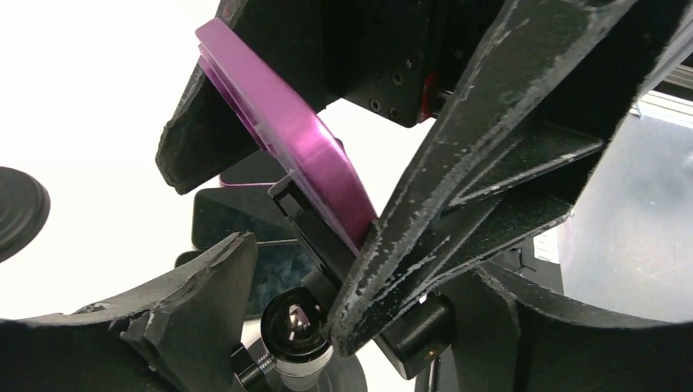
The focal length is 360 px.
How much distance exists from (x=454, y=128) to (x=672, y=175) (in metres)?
0.631

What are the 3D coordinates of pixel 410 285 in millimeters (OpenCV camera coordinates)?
(13, 19, 79)

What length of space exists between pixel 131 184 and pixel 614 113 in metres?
0.419

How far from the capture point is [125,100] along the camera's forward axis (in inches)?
17.29

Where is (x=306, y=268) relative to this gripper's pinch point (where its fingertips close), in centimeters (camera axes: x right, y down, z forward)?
(-4.2, 4.8, 19.5)

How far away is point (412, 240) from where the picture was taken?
67 mm

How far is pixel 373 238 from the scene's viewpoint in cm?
6.8

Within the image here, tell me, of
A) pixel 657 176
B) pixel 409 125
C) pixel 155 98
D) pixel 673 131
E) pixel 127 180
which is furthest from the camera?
pixel 673 131

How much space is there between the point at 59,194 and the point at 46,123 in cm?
10.8

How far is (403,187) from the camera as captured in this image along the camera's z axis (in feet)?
0.218

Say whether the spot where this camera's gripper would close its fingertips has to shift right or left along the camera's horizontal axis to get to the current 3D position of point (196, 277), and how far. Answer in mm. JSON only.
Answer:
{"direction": "left", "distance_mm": 40}

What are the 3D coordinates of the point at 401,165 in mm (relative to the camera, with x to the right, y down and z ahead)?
(63, -42, 445)

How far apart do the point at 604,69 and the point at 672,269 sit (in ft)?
1.589

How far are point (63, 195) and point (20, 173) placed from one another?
0.044m

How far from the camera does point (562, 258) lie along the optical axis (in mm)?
404

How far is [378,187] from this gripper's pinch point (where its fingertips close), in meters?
0.276

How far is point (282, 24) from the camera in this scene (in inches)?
4.78

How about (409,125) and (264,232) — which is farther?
(264,232)

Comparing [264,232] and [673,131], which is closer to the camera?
[264,232]

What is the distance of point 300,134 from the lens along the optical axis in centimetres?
5.9

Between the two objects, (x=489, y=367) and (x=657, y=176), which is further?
(x=657, y=176)

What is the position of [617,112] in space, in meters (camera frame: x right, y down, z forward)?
(0.060, -0.020, 0.079)

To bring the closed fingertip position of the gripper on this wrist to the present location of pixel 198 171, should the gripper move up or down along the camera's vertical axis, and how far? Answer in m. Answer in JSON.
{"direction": "up", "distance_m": 0.028}

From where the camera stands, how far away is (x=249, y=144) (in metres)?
0.131

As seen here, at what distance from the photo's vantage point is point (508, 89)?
0.060 metres

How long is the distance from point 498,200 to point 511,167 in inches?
0.81

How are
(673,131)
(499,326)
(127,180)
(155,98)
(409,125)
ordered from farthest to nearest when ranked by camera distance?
1. (673,131)
2. (155,98)
3. (127,180)
4. (409,125)
5. (499,326)
